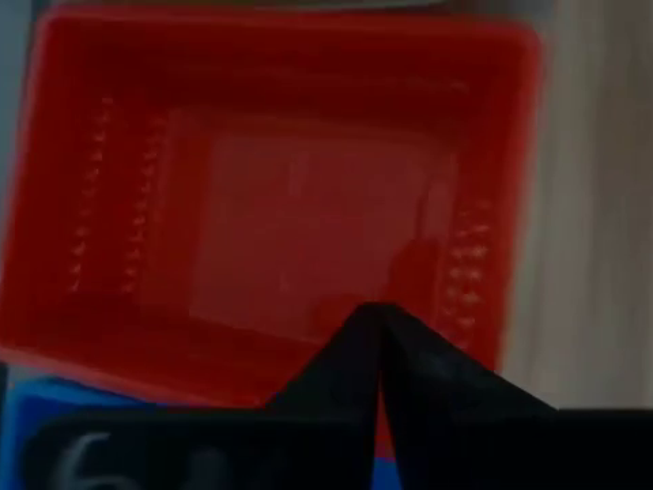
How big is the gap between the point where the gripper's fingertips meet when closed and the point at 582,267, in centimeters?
13.6

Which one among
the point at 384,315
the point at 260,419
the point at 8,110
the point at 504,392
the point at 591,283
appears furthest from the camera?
the point at 8,110

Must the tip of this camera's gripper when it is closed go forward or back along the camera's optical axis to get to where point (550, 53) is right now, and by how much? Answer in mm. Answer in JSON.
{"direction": "forward", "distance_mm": 98}

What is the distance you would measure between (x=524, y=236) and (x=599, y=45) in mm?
97

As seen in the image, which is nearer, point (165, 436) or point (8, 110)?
point (165, 436)

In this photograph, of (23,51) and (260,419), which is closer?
(260,419)

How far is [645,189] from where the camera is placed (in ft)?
0.63

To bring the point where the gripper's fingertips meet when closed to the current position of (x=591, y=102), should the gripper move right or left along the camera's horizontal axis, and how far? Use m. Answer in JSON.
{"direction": "right", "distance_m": 0.109}

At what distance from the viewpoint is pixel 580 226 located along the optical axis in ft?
0.65

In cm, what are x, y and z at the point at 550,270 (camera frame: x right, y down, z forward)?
(10.4, 1.2, 19.9)

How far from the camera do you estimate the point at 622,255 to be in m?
0.19

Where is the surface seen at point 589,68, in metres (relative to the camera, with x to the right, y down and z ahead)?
(0.124, -0.083, 0.202)

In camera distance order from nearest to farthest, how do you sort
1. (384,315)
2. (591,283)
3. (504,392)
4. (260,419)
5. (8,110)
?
1. (260,419)
2. (504,392)
3. (384,315)
4. (591,283)
5. (8,110)

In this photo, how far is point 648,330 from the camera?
0.19 m

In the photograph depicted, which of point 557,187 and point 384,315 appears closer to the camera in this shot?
point 384,315

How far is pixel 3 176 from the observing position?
272 mm

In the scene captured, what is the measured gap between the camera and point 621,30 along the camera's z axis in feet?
0.66

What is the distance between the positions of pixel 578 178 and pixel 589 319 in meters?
0.07

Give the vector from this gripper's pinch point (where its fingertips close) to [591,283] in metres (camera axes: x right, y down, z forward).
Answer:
(0.106, -0.002, 0.086)

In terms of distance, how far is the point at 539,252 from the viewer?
7.91 inches

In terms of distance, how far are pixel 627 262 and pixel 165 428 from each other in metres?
0.22

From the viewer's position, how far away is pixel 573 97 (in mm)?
202

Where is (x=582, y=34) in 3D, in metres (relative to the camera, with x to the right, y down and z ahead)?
(0.122, -0.100, 0.203)

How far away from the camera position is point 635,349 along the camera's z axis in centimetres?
18.9

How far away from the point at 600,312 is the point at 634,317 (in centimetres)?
1.4

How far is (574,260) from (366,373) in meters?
0.17

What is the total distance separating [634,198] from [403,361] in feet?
0.58
